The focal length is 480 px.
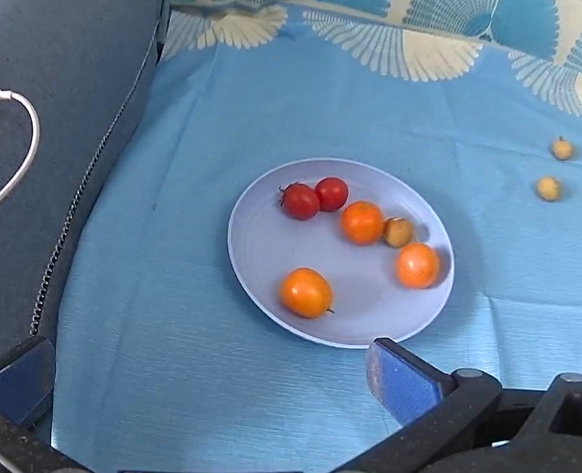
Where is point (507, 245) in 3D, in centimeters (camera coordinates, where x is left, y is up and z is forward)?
(-22.0, -1.0, 45.1)

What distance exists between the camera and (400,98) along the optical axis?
57.4cm

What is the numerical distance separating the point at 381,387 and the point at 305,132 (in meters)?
0.412

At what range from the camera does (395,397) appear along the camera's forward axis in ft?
0.400

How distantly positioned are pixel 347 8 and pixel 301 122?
0.251 m

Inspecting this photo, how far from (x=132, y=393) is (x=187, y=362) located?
46mm

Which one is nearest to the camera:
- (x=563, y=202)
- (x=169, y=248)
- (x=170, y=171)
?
(x=169, y=248)

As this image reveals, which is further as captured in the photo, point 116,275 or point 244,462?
point 116,275

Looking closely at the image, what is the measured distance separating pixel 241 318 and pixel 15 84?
25.1 cm

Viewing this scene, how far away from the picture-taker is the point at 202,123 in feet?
1.627

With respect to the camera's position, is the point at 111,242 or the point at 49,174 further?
the point at 111,242

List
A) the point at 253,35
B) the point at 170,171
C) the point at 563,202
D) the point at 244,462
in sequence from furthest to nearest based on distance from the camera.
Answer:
the point at 253,35
the point at 563,202
the point at 170,171
the point at 244,462

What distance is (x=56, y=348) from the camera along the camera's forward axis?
295 mm

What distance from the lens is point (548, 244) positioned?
0.458 m

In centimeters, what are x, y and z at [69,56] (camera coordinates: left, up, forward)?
(18.8, 15.7, 36.3)

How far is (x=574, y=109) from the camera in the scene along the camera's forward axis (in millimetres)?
618

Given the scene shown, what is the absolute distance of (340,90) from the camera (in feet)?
1.862

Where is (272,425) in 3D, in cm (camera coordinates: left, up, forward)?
(1.0, -13.3, 32.0)

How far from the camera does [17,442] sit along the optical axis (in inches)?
2.51

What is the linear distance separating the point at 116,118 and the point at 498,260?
406mm

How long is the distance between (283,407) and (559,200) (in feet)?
1.312

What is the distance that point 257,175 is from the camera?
1.521 feet

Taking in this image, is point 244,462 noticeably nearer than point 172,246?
Yes
